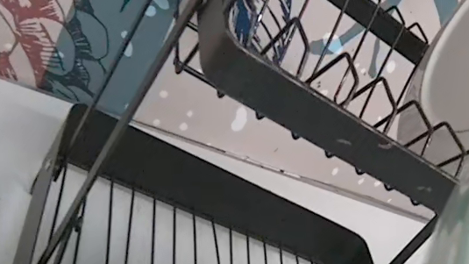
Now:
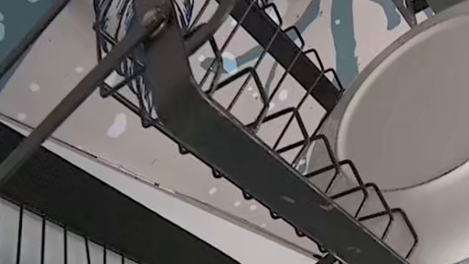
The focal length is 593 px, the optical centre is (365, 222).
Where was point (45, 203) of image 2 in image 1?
[172, 192]
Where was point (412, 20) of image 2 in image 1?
out of view
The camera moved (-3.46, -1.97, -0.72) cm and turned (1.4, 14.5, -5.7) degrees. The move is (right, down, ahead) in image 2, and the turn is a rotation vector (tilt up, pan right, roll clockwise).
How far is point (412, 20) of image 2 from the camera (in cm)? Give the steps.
Match in image 1: out of view, so can't triangulate
Depth by eye ≈ 50.3 cm
